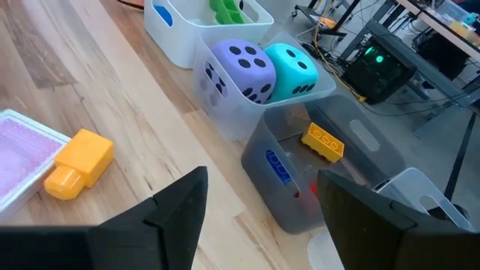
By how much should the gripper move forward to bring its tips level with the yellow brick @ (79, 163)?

approximately 9.0 cm

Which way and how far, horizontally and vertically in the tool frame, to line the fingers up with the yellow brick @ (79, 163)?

14.9 cm left, then 3.9 cm down

